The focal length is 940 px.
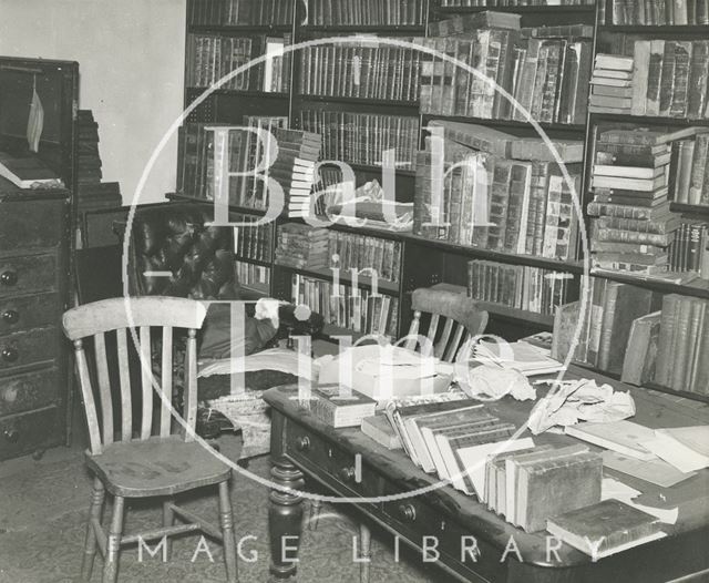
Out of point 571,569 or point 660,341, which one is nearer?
point 571,569

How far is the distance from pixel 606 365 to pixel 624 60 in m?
1.13

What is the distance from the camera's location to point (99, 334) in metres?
2.86

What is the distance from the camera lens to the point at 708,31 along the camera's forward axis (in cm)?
331

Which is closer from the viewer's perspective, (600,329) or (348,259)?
(600,329)

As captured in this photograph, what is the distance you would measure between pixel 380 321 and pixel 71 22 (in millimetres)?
2173

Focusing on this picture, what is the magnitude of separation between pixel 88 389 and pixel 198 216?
4.67 ft

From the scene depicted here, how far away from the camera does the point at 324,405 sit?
2281 mm

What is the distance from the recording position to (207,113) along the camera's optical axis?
17.1 feet

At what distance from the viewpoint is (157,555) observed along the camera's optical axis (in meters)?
3.19

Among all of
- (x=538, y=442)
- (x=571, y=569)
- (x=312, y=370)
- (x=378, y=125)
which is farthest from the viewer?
(x=378, y=125)

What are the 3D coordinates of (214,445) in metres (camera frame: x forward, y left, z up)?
(3.21, 0.48, -0.52)

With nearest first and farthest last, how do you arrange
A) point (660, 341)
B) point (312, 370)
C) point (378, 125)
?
1. point (312, 370)
2. point (660, 341)
3. point (378, 125)

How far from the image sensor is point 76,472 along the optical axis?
3.84m

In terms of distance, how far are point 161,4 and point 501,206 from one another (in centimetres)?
243

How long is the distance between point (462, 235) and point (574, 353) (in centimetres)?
70

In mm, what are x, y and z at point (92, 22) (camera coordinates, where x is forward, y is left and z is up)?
(4812, 1342, 1376)

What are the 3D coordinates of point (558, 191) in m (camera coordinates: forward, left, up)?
(3.64, -0.79, 0.39)

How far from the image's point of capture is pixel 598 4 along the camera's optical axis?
11.4 feet

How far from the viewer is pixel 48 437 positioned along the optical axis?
391 centimetres

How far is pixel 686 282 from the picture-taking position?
3.36 m

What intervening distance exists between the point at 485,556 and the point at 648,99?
7.14 ft

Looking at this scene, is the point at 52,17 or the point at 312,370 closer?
the point at 312,370
